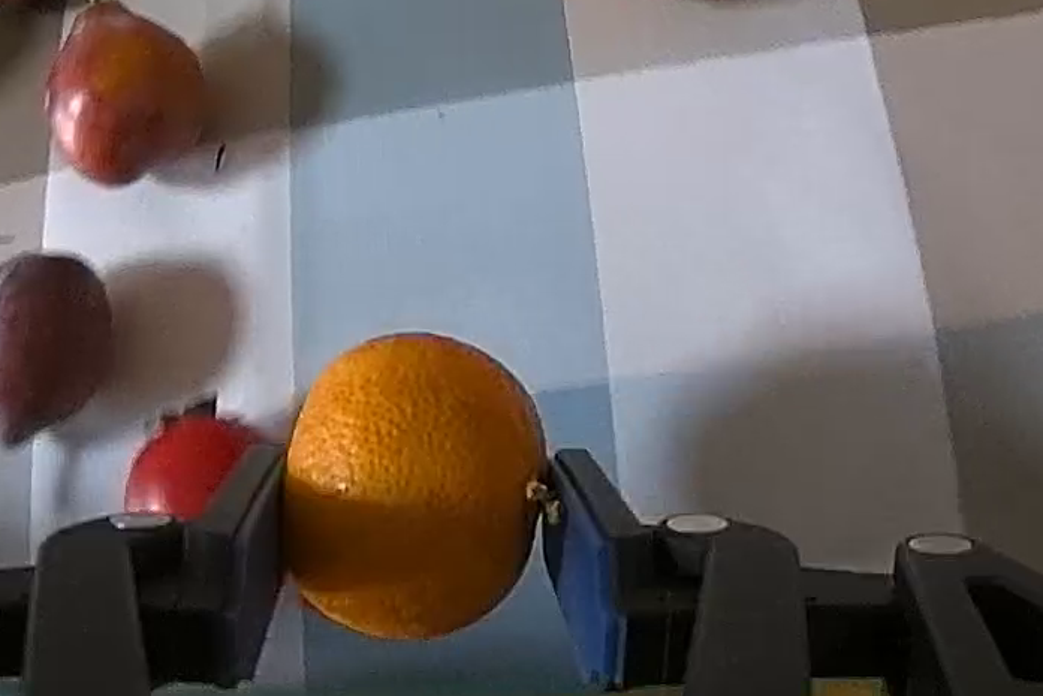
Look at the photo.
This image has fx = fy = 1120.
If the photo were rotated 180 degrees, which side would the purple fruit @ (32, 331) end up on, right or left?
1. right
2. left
1
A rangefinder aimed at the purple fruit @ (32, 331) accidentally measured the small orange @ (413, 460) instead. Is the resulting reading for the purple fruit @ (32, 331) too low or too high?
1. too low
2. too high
1
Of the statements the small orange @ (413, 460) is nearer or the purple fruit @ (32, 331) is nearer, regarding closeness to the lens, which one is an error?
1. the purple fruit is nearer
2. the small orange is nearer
1
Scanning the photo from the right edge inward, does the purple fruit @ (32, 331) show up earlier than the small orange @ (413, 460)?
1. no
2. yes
1
